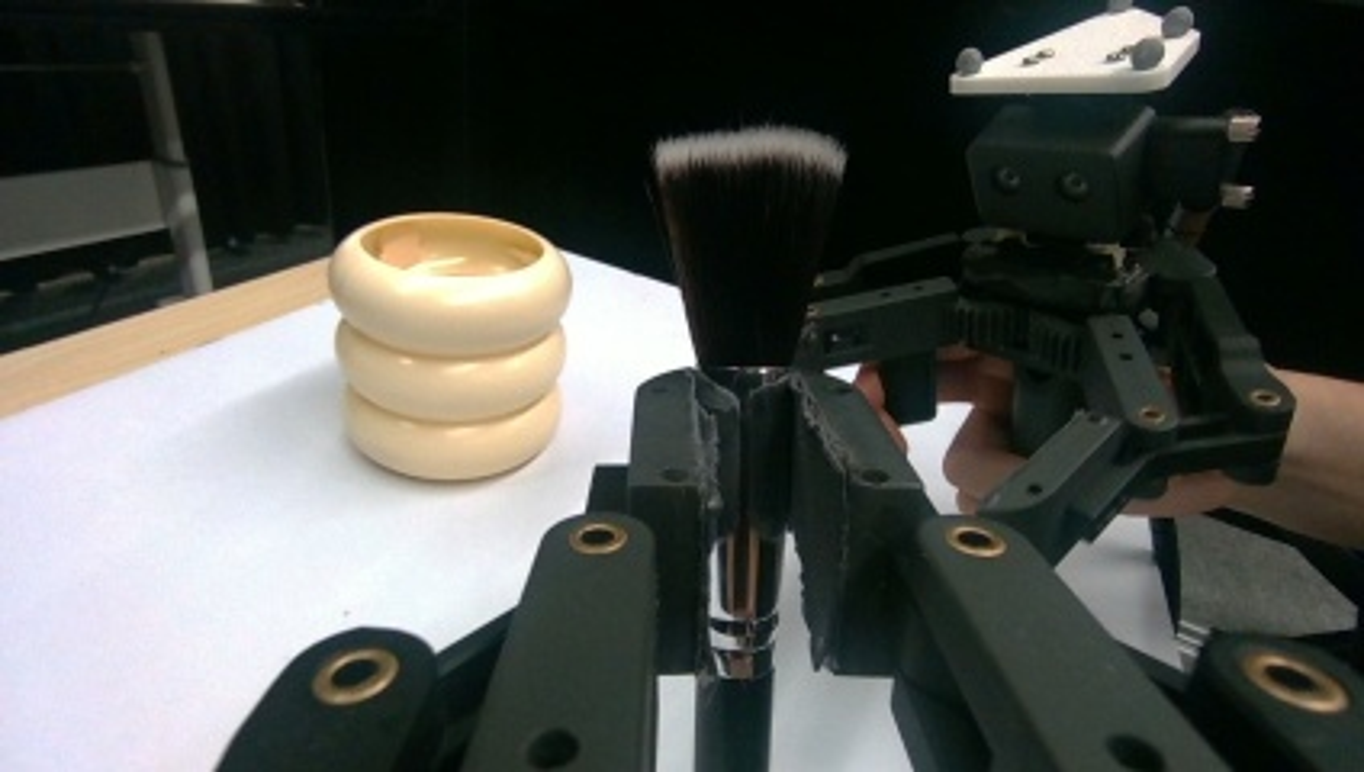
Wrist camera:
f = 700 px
hey, in this photo is the brush at pixel [735, 229] on the left or right side of the cream holder at pixel [451, 284]? -> right
With the brush at pixel [735, 229] as the destination, does the cream holder at pixel [451, 284] travel closer to the camera or farther from the camera? -> closer
Is the width of the cream holder at pixel [451, 284] greater than 53 millimetres? -> yes
